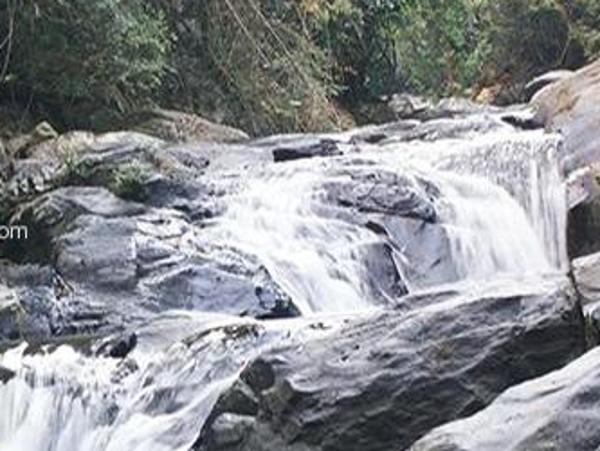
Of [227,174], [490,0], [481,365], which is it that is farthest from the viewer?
[490,0]

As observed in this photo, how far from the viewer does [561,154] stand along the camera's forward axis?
62.4 ft

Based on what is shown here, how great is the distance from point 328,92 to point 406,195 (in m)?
9.38

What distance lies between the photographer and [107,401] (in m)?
12.1

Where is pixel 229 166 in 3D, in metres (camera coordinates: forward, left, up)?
(21.35, 1.10, 0.91)

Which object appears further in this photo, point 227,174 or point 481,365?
point 227,174

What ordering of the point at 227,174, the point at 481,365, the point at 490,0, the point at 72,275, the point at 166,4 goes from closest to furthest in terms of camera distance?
the point at 481,365
the point at 72,275
the point at 227,174
the point at 166,4
the point at 490,0

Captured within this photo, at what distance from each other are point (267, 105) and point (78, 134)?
465 centimetres

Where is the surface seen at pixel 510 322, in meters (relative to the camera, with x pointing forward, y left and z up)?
(10.59, -1.60, -0.74)

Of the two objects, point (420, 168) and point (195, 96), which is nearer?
point (420, 168)

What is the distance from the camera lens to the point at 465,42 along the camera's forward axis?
3662 centimetres

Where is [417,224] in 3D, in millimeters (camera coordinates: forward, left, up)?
(18367, -1546, 7)

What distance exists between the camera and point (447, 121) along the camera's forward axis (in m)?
23.6

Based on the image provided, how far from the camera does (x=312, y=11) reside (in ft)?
76.5

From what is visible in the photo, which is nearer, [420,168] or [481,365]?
[481,365]

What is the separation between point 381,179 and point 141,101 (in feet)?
24.7

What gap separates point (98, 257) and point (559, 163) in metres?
6.33

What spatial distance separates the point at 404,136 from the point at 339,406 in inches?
514

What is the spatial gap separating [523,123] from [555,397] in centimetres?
1396

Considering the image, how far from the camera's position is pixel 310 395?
10.3 metres

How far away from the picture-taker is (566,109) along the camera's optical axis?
21193mm

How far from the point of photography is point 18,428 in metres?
11.9

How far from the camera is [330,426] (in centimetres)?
1013
